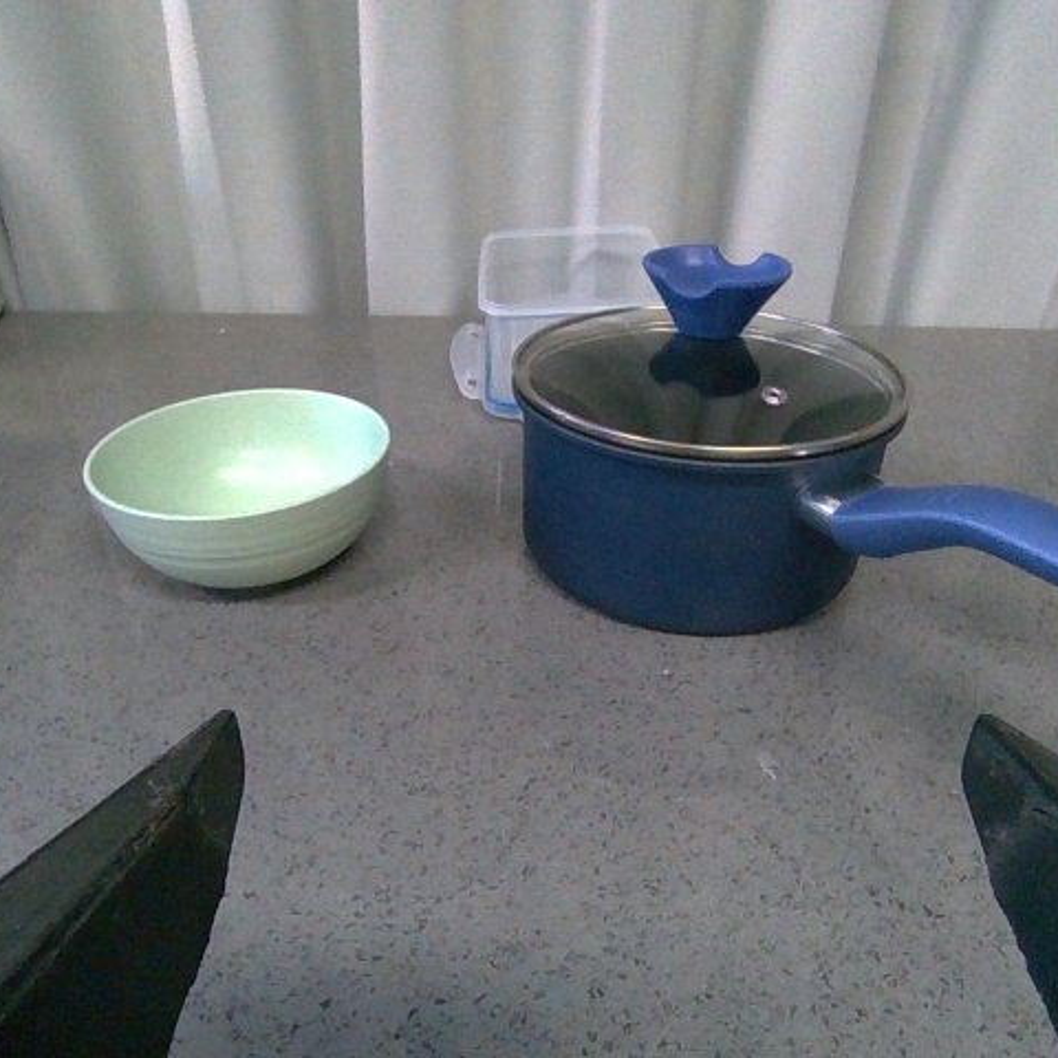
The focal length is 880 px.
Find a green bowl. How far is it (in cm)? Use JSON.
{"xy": [239, 488], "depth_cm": 45.3}
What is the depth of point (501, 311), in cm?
52.4
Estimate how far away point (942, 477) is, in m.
0.500
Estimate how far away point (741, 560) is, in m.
0.344
